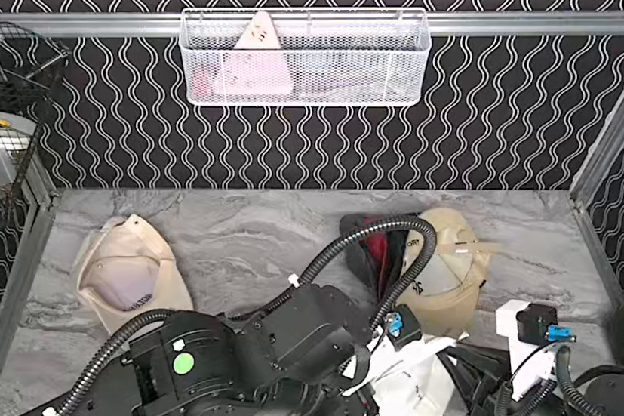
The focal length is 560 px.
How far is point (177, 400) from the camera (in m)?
0.381
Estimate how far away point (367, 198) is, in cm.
122.6
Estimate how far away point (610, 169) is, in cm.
117.9
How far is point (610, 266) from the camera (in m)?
1.170
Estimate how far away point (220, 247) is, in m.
1.141
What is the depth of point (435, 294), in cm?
101.0
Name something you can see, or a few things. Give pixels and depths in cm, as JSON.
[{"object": "pink triangular card", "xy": [248, 74], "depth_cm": 89.4}]
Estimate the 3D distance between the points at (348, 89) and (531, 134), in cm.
47.4
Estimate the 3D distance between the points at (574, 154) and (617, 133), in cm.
9.6
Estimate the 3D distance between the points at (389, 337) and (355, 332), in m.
0.085
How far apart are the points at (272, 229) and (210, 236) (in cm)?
12.8
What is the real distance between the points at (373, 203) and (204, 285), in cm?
41.2
